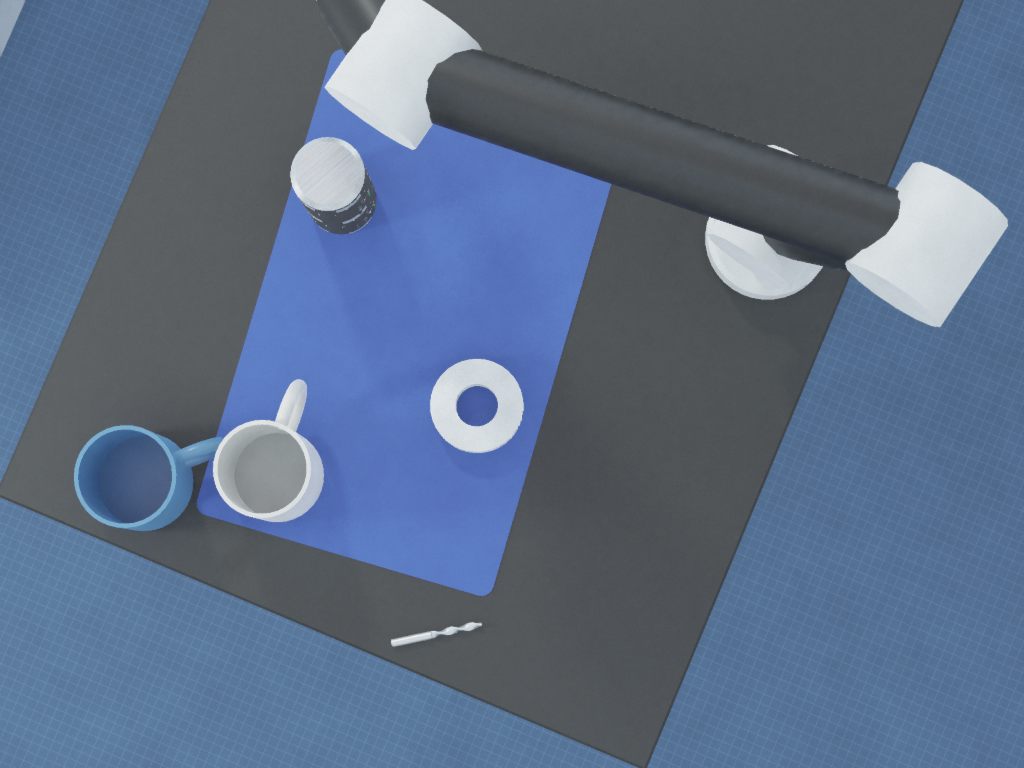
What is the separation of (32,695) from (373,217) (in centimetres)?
89.1

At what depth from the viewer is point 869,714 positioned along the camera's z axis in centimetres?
270.7

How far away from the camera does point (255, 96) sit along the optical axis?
2058mm

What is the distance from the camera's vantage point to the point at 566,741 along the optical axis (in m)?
2.71

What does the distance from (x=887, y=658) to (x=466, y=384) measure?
0.85 meters

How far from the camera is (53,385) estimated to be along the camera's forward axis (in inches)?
80.45

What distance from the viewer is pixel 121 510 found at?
2.03 metres

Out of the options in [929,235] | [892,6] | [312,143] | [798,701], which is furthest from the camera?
[798,701]

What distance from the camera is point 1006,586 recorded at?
2.71 meters

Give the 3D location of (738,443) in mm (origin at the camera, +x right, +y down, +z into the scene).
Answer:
(171, 45, 2031)

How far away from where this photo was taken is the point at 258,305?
2045 millimetres

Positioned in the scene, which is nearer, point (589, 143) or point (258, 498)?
point (589, 143)

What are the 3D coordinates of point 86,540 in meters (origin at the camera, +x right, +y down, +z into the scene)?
(-0.432, 0.159, 2.734)

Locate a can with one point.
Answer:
[333, 185]

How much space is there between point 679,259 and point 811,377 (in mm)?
720

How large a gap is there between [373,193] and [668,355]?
254mm

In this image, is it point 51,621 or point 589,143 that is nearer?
point 589,143

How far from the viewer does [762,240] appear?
189.2cm
